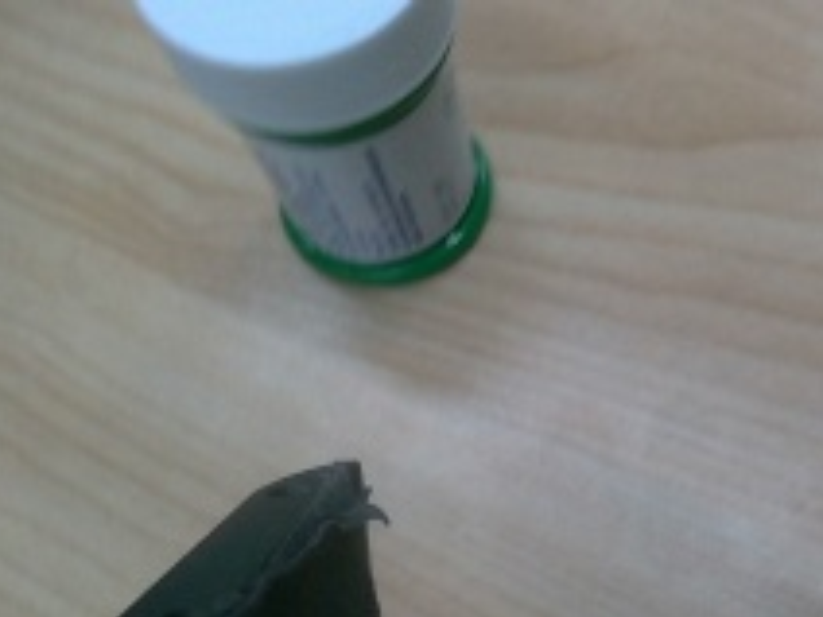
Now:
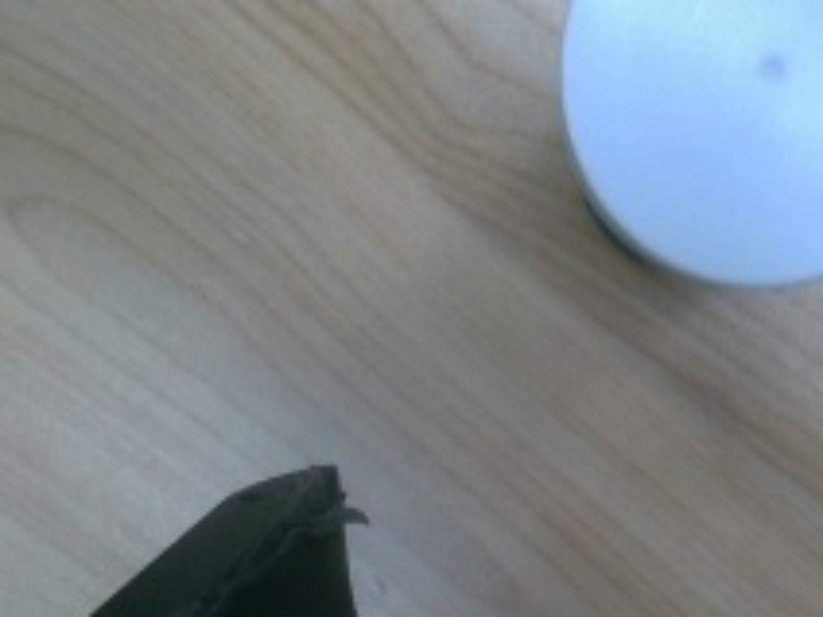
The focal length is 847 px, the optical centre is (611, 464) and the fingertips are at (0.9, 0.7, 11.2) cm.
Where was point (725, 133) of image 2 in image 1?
out of view
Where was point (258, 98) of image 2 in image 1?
[20, 251]
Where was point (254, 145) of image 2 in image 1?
[15, 284]
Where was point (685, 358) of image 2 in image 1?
[415, 357]
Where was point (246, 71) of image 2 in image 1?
[11, 236]
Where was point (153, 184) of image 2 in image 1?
out of view
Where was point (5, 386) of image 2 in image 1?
out of view
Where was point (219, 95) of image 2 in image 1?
out of view
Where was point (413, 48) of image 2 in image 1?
[148, 191]
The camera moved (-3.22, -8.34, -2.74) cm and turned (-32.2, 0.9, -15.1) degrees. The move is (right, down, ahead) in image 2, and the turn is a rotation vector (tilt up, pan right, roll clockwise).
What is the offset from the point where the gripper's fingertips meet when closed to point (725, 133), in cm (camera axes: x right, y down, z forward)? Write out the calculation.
In image 1: out of view, so can't triangulate
Estimated depth ~ 8.0 cm
Right of the camera = (x - centre x) * depth / focal length = (725 - 611) * 8.0 / 847 = 1.1 cm
Down from the camera = (y - centre y) * depth / focal length = (133 - 464) * 8.0 / 847 = -3.1 cm
Offset = (right, down, depth) - fingertips = (1.1, -3.1, 8.0) - (0.9, 0.7, 11.2) = (0.2, -3.8, -3.2) cm
Between the fingers? no
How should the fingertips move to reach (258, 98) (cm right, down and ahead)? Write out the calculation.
In image 1: (20, 251)
Lens distortion: small
With the camera's turn undone = (20, 251) rotated by (32.2, -0.9, 15.1) degrees = (-106, -703)
Parallax in y = -703 - 98 = -801 px
Pixels from centre = -703 - 464 = -1167 px
Depth = (focal length * move down - pixels from centre * move ahead) / parallax = (847 * (-8.34) - (-1167) * (-2.74)) / (-801) = (-7063.98 - 3197.58) / (-801) = -10261.56 / (-801) = 12.8 cm
Right of the camera = (x - centre x) * depth / focal length = (258 - 611) * 12.8 / 847 = -5.3 cm
Down from the camera = (y - centre y) * depth / focal length = (98 - 464) * 12.8 / 847 = -5.5 cm
Offset = (right, down, depth) - fingertips = (-5.3, -5.5, 12.8) - (0.9, 0.7, 11.2) = (-6.2, -6.2, 1.6) cm
Between the fingers? no
